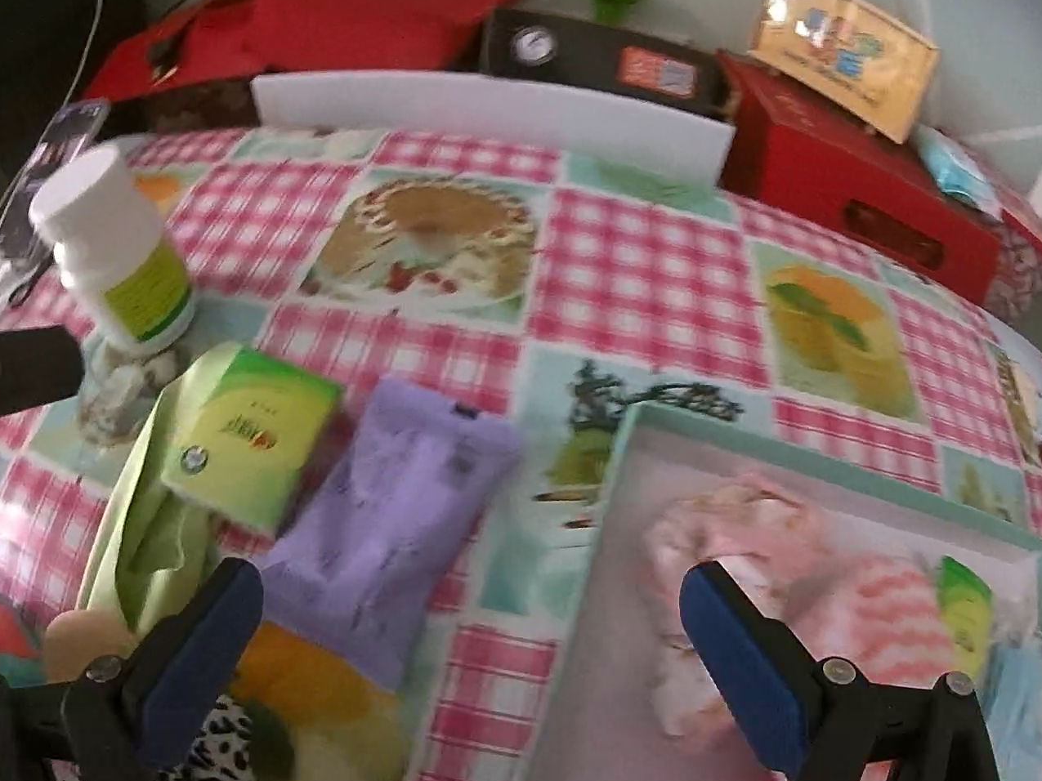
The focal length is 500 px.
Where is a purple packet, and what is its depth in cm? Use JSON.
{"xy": [351, 578], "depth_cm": 14.8}
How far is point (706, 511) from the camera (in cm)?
15.7
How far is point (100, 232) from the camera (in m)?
0.16
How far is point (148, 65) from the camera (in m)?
0.38
